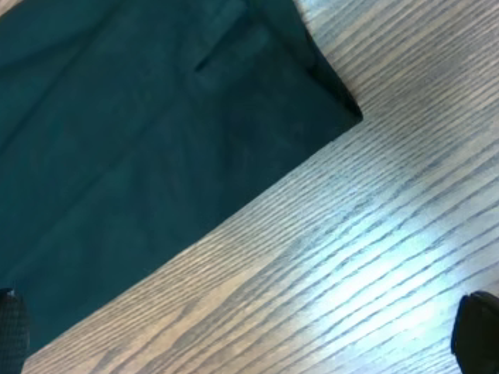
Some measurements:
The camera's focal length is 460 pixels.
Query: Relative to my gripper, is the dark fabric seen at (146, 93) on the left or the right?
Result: My answer: left.
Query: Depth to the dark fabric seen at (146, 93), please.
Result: Depth: 248 mm.
